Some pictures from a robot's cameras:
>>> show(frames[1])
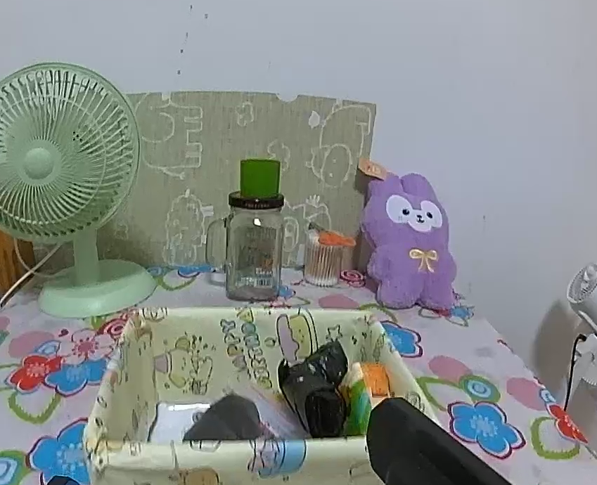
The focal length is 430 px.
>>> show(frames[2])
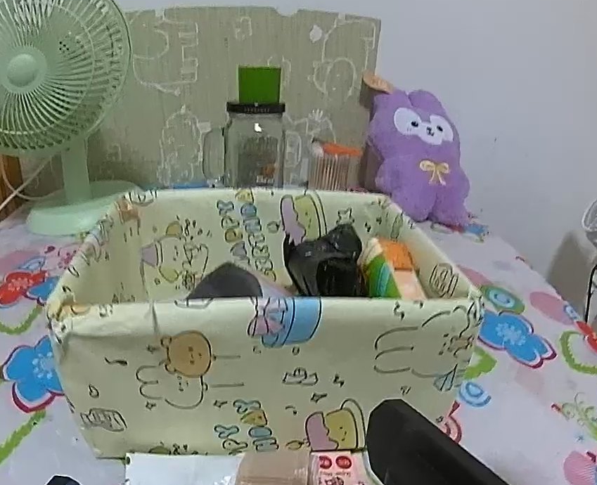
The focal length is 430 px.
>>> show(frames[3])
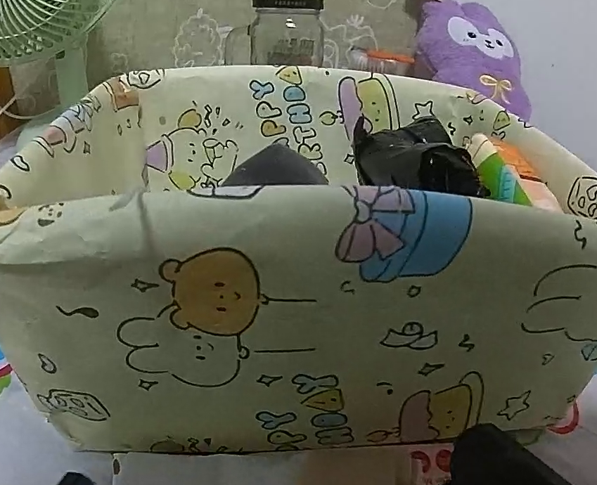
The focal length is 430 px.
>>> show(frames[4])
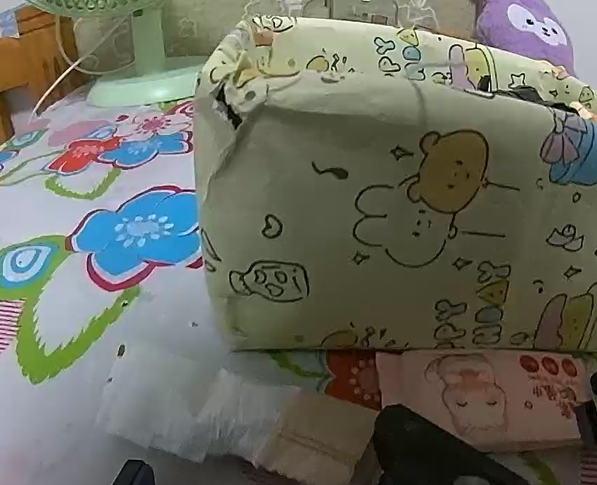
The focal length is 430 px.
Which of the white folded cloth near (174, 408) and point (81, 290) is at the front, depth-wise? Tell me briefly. The white folded cloth near (174, 408) is in front.
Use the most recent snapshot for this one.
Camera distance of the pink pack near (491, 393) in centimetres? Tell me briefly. About 13.1 centimetres from the camera.
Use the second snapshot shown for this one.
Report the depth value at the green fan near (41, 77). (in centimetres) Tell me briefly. 36.4 centimetres from the camera.
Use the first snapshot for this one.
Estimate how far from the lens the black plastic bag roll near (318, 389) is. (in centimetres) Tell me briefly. The black plastic bag roll near (318, 389) sits about 25.1 centimetres away.
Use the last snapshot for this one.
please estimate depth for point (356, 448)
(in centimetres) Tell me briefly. Maybe 11.0 centimetres.
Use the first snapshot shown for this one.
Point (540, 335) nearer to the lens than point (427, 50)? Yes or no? no
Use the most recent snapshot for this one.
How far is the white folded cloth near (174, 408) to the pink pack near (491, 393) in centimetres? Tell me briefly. It's about 10.4 centimetres.
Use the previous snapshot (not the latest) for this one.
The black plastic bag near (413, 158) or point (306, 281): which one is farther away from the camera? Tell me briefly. It's the black plastic bag near (413, 158).
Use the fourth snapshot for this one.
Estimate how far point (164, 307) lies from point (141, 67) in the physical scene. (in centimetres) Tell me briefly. About 38.7 centimetres apart.
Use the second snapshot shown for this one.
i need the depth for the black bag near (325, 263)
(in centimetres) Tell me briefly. It's roughly 22.3 centimetres from the lens.
